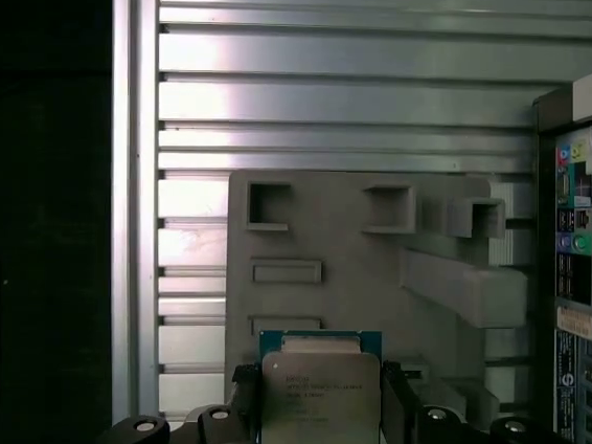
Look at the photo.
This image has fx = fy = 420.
10 inches — is the cpu seen at (322, 396) closer than that to the camera?
(A) No (B) Yes
(B)
What's the 3D distance the surface at (5, 206) to the cpu seen at (322, 396)?
(A) 23.2 inches (B) 50.2 inches (C) 234.4 inches (D) 108.5 inches
(B)
How far is the surface at (297, 249) from where the picture was taken?
(A) 13.3 inches (B) 26.4 inches (C) 103.3 inches (D) 52.2 inches
(A)
how far the surface at (554, 336) from the surface at (368, 259)
(A) 14.3 inches (B) 6.6 inches
(B)
Could you estimate how far the surface at (5, 339) is from the camera?
(A) 44.4 inches (B) 25.8 inches
(A)
Is the surface at (554, 336) nearer to the camera than the surface at (5, 206), or the other way round?
(A) the surface at (5, 206) (B) the surface at (554, 336)
(B)
Distance of the surface at (368, 259) from the lens?
(A) 13.5 inches (B) 9.4 inches
(A)
The surface at (205, 85) — depth?
(A) 19.2 inches (B) 27.8 inches (C) 13.3 inches
(C)
